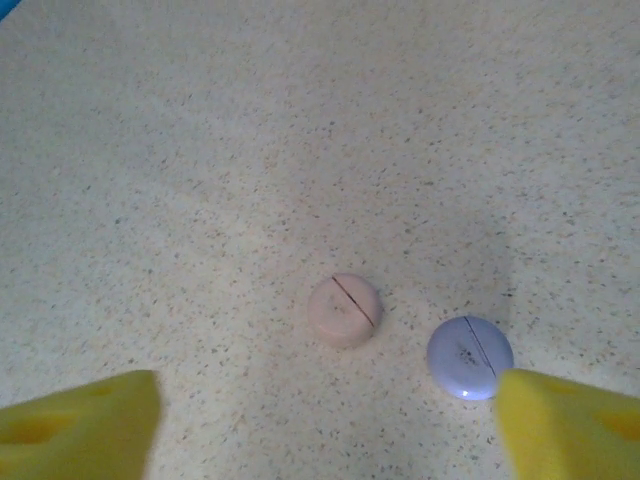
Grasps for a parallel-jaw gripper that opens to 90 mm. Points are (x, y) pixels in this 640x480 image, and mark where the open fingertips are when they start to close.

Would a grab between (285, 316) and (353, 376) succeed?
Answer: No

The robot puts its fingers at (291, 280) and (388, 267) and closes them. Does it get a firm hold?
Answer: No

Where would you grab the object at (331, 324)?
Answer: [[302, 341], [387, 282]]

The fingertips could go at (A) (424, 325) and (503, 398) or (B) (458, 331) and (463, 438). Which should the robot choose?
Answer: A

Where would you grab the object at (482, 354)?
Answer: [[417, 328], [518, 390]]

